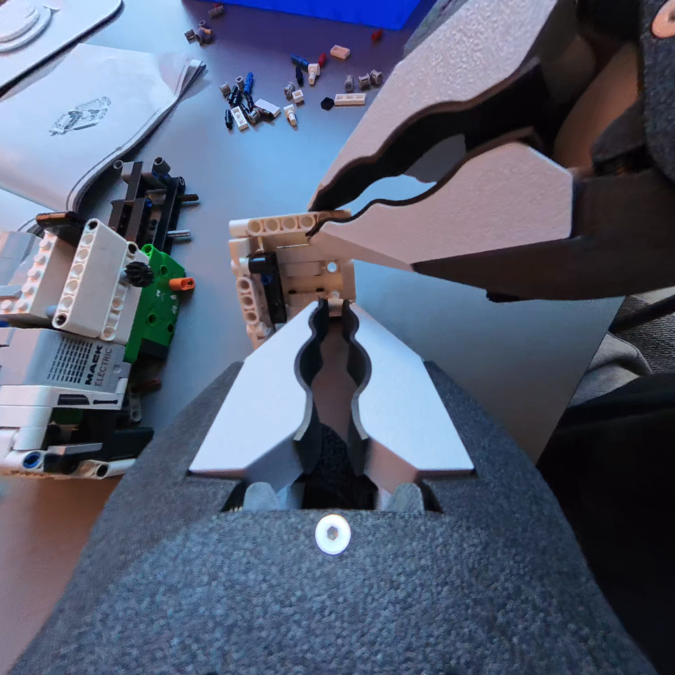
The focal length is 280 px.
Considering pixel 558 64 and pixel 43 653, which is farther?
pixel 558 64

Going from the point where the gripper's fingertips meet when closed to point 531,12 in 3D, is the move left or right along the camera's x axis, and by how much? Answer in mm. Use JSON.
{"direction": "right", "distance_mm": 43}

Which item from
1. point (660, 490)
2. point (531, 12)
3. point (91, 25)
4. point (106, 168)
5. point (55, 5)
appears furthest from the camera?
point (55, 5)

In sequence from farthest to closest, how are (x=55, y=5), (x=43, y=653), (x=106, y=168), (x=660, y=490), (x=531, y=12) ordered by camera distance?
1. (x=55, y=5)
2. (x=106, y=168)
3. (x=660, y=490)
4. (x=531, y=12)
5. (x=43, y=653)

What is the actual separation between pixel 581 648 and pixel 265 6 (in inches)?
17.57

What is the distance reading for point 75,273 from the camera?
130 mm

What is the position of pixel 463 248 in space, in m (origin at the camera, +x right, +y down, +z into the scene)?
(0.036, -0.025, 0.080)

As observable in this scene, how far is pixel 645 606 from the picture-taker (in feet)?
0.344

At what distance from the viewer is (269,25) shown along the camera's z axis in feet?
0.889

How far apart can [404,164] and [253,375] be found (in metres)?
0.091

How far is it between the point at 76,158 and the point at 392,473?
0.336 metres

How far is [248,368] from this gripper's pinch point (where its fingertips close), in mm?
70

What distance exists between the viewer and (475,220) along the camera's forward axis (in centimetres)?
7.7

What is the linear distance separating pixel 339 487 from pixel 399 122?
15.3cm

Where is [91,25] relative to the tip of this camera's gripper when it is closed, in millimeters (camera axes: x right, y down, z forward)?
(-273, -332, 161)

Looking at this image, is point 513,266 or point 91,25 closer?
point 513,266

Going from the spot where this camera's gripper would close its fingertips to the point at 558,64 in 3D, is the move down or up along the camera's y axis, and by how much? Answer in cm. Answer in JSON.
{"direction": "up", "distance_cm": 5.3}

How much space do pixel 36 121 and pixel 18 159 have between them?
4.9 centimetres

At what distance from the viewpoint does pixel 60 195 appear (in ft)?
0.729

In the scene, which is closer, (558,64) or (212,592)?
(212,592)

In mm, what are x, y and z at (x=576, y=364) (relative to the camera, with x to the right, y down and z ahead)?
(122, 14, 145)

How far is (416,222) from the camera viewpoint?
88mm

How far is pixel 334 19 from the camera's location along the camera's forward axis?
257 millimetres

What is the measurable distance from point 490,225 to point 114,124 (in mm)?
337

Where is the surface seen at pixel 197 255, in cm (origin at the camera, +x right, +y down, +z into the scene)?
(-10.0, -5.9, 20.2)

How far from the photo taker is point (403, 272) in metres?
0.175

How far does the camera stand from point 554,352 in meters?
0.148
